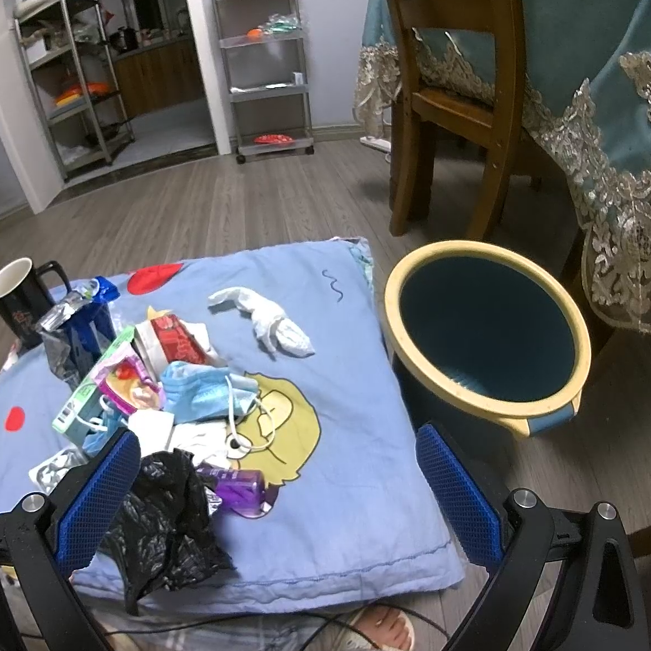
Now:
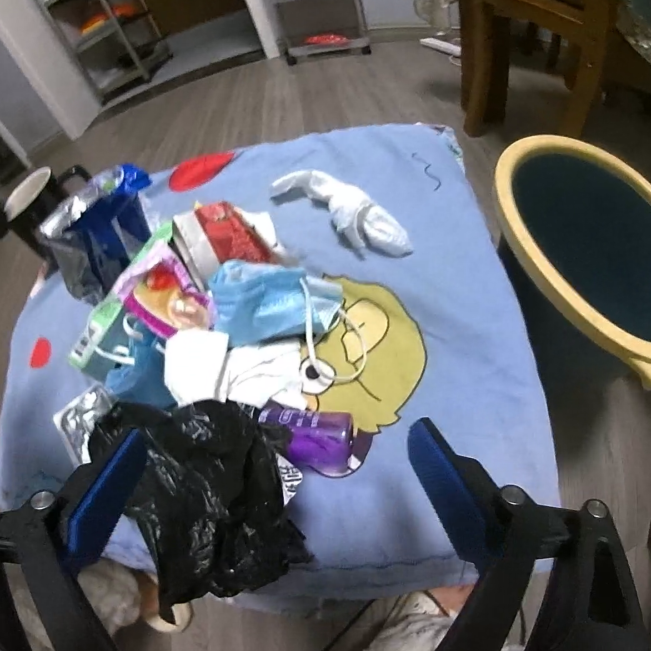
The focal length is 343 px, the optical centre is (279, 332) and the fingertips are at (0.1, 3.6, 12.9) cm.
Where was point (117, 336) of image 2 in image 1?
[92, 410]
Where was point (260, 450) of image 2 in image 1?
[194, 480]
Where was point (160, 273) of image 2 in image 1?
[125, 366]
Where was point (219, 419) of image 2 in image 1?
[169, 463]
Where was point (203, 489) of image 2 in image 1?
[157, 516]
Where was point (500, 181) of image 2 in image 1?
[388, 292]
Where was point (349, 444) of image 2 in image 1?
[261, 493]
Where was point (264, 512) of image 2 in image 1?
[198, 522]
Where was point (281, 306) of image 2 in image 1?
[211, 395]
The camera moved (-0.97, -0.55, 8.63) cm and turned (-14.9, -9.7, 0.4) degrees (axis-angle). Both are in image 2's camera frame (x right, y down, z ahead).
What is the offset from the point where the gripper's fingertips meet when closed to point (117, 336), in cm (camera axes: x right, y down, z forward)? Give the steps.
In image 1: (92, 410)
Lens distortion: too large to triangulate
Depth by eye ≈ 21.2 cm
Right of the camera ≈ -10.9 cm
Down from the camera ≈ 0.2 cm
From the fingertips = (right, down, depth) − fingertips = (-10.9, 0.2, 21.2) − (0.1, 3.6, 12.9) = (-11.0, -3.4, 8.3) cm
Between the fingers? no
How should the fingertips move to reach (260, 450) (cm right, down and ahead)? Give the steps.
In image 1: (194, 480)
Lens distortion: too large to triangulate
Depth by eye ≈ 11.4 cm
Right of the camera ≈ -0.7 cm
Down from the camera ≈ 4.1 cm
From the fingertips = (right, down, depth) − fingertips = (-0.7, 4.1, 11.4) − (0.1, 3.6, 12.9) = (-0.8, 0.5, -1.5) cm
Between the fingers? yes
